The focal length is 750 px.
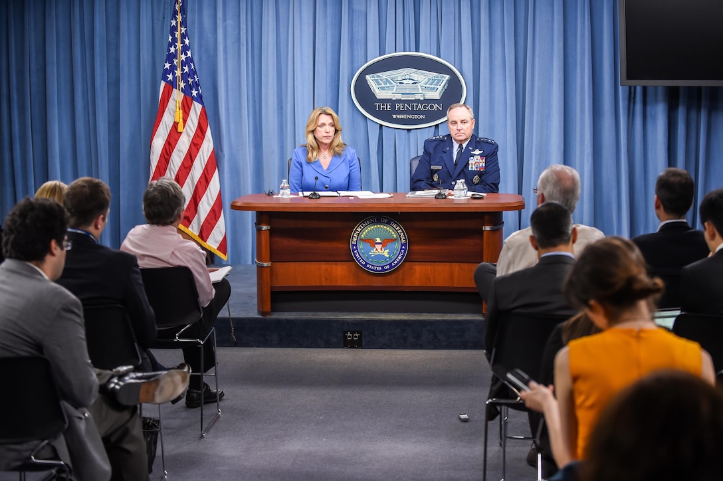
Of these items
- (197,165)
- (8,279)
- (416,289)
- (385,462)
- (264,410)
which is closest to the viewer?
(8,279)

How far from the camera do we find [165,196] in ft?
10.9

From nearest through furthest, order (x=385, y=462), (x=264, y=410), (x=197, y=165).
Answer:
(x=385, y=462), (x=264, y=410), (x=197, y=165)

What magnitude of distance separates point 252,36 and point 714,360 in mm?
5197

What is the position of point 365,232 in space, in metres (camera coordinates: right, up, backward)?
(0.03, 0.05, -4.57)

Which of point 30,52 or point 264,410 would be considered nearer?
point 264,410

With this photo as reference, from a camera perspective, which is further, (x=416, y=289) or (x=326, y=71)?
(x=326, y=71)

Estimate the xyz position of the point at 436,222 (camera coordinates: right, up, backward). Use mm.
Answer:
(459, 107, -4551)

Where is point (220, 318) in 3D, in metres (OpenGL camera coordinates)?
(-0.91, -0.50, -4.82)

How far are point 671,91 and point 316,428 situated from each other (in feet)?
15.3

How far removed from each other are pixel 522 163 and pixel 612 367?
17.1 feet

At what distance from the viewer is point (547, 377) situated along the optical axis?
2.00 metres

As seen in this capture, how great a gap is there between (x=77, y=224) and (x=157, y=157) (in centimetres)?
356

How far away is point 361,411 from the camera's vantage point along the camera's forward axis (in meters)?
3.73

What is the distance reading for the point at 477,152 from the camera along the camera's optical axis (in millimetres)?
5418

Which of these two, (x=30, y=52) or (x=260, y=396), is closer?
(x=260, y=396)

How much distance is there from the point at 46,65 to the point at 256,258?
3.55 metres

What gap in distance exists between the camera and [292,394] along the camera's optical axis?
3.98 m

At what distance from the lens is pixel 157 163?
6.13 meters

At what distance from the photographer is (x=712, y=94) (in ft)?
21.0

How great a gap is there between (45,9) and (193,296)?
4634 mm

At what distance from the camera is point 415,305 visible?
188 inches

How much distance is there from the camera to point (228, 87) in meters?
6.66
